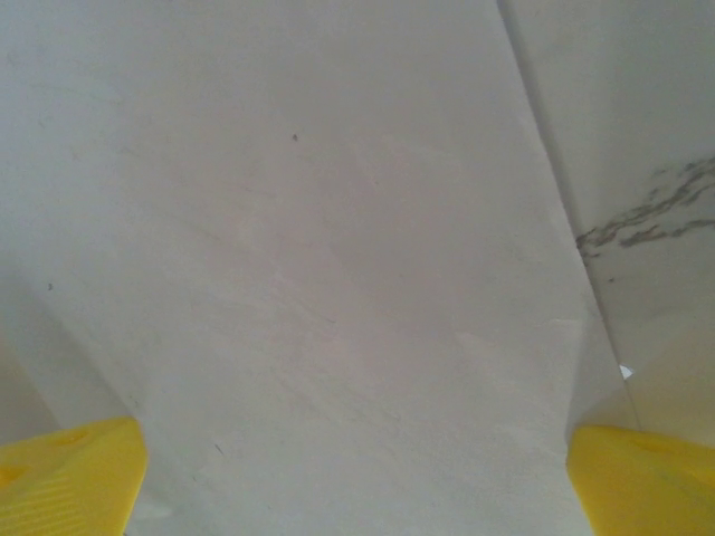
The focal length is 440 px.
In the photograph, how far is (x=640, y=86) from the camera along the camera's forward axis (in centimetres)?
6.2

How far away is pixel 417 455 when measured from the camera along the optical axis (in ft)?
0.377

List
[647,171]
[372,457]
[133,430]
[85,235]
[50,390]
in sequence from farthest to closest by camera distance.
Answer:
[50,390] > [85,235] > [372,457] > [133,430] > [647,171]

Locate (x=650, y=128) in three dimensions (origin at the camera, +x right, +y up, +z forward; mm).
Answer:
(43, 21, 63)

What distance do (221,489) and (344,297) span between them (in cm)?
12.4

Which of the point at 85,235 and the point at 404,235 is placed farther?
the point at 85,235

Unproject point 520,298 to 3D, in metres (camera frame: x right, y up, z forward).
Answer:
(0.031, -0.005, 0.084)

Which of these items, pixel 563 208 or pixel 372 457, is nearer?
pixel 563 208

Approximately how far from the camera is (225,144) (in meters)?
0.102

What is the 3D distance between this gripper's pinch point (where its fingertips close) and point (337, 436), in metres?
0.037

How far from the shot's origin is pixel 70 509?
72 millimetres

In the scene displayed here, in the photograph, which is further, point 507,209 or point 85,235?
point 85,235

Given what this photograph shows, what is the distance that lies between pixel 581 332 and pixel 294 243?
6.4 centimetres

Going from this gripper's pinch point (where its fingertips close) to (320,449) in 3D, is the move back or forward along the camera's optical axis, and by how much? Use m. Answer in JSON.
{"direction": "forward", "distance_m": 0.042}

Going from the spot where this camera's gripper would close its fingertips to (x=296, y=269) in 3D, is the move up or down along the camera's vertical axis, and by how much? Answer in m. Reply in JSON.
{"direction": "up", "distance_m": 0.037}

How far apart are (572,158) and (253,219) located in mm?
71

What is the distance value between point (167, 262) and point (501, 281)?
0.322ft

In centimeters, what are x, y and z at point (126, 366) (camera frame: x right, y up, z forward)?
(-9.2, -3.8, 17.4)

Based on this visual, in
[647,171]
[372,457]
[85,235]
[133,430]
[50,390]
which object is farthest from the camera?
[50,390]

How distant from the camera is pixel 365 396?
4.54 inches

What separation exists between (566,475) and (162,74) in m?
0.129

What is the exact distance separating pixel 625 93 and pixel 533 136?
0.044 ft

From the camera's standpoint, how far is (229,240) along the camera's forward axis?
11.5 cm

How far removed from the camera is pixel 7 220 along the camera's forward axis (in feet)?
0.561

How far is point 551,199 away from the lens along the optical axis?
0.073 meters

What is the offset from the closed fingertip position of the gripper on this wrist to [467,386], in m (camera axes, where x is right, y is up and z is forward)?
(0.024, 0.010, 0.005)

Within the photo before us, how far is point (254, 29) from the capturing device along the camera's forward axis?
87 millimetres
